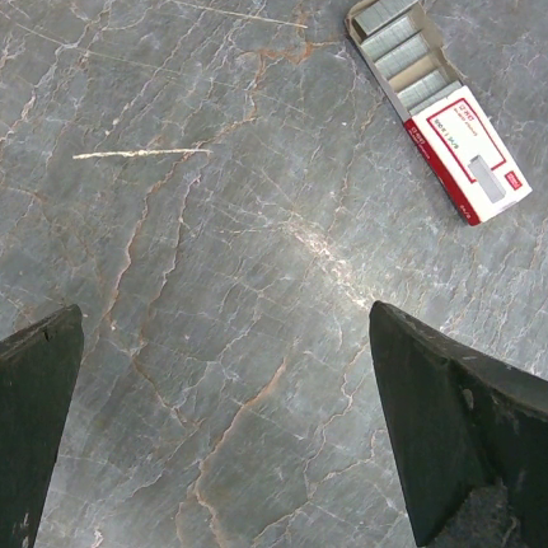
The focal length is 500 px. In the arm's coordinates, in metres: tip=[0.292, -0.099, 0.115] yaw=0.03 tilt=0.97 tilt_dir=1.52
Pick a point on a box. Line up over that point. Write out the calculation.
Box: pixel (397, 40)
Where the gripper would land: (203, 312)
Offset right in the image ≈ 0.110 m
Offset up in the image ≈ 0.152 m
Image right, in the arm's axes = (cos(yaw), sin(yaw)) = (cos(0.03), sin(0.03)) = (1.000, 0.030)
Image up, in the arm's axes = (-sin(yaw), cos(yaw)) = (-0.030, 1.000)
Move = offset right × image right + offset up × image up = 0.110 × (1.000, 0.030) + 0.152 × (-0.030, 1.000) = (0.105, 0.155) m
Goal = tip + move = (0.292, -0.099) + (0.105, 0.155) = (0.397, 0.056) m
Length of the move = √(0.105² + 0.155²) = 0.187 m
Lined up already (within 0.02 m)? 0.187 ≥ 0.02, so no
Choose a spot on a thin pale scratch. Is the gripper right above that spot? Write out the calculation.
Thin pale scratch: pixel (140, 151)
Where the gripper would land: (203, 312)
Offset right in the image ≈ -0.032 m
Offset up in the image ≈ 0.083 m
Image right, in the arm's axes = (cos(yaw), sin(yaw)) = (cos(0.03), sin(0.03)) = (1.000, 0.030)
Image up, in the arm's axes = (-sin(yaw), cos(yaw)) = (-0.030, 1.000)
Move = offset right × image right + offset up × image up = -0.032 × (1.000, 0.030) + 0.083 × (-0.030, 1.000) = (-0.034, 0.082) m
Goal = tip + move = (0.292, -0.099) + (-0.034, 0.082) = (0.258, -0.017) m
Length of the move = √((-0.034)² + 0.082²) = 0.089 m
Lined up (within 0.02 m)? 0.089 ≥ 0.02, so no
